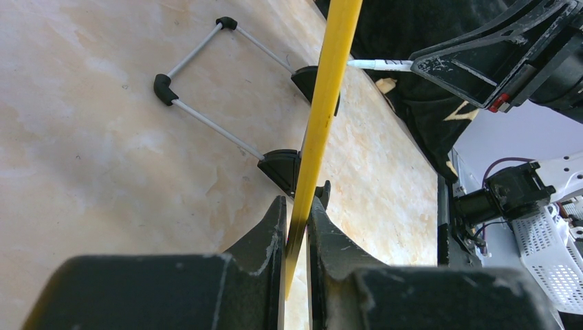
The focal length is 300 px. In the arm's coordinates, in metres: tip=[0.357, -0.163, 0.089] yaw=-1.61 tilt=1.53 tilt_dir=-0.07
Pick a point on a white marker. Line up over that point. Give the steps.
White marker: pixel (381, 65)
Where the gripper would land: (219, 250)
Error right in the picture ≈ 0.094 m
Error up in the picture ≈ 0.182 m
Picture right, in the arm's axes = (cos(yaw), sin(yaw)) = (cos(-1.61), sin(-1.61)) = (-0.039, -0.999)
Picture up, in the arm's axes = (-sin(yaw), cos(yaw)) = (0.999, -0.039)
Move = error right × picture right + error up × picture up = 0.094 × (-0.039, -0.999) + 0.182 × (0.999, -0.039) = (0.178, -0.101) m
Target = tip + move = (0.357, -0.163) + (0.178, -0.101) = (0.535, -0.264) m
Distance to move = √(0.178² + (-0.101)²) = 0.205 m
Lined up before moving (within 0.02 m)? 0.205 ≥ 0.02, so no
